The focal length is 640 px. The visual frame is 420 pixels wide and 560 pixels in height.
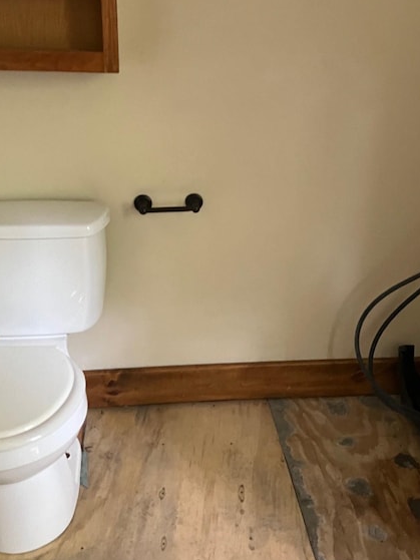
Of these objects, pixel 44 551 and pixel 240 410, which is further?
pixel 240 410

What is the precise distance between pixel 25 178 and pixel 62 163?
12 centimetres

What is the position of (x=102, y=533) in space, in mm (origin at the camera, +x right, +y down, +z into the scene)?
(-289, 684, 1780)

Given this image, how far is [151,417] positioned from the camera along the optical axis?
222 centimetres

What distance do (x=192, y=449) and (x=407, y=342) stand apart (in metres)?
0.86

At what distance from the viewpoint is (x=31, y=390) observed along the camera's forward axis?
164 cm

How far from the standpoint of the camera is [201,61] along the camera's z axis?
185 cm

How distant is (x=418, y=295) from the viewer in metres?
2.15

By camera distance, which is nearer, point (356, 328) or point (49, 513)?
point (49, 513)

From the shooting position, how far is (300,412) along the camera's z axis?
225 cm

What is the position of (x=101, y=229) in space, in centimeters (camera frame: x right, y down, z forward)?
(-31, -15, 187)

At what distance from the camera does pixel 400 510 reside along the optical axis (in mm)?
1850

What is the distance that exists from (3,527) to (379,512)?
3.35 ft

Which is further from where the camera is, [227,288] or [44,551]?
[227,288]

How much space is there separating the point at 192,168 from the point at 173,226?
0.20m

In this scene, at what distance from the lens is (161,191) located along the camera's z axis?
2.00 meters

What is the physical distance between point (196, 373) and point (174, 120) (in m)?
0.87

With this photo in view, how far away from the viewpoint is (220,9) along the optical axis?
5.89 ft

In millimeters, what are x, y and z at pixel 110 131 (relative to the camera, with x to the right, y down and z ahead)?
(-294, -441, 1906)

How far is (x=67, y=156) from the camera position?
1.92 meters

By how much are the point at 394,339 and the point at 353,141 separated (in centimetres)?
75
